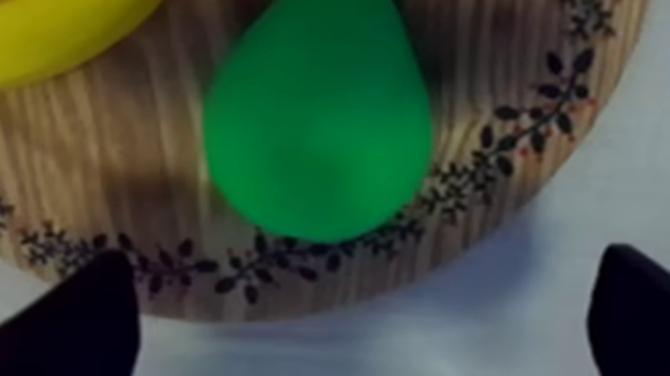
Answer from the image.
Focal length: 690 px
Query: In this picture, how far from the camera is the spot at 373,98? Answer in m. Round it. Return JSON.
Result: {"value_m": 0.20}
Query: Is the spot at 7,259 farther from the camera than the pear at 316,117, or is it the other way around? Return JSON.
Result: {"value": "spot at 7,259"}
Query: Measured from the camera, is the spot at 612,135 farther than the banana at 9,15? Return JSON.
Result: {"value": true}
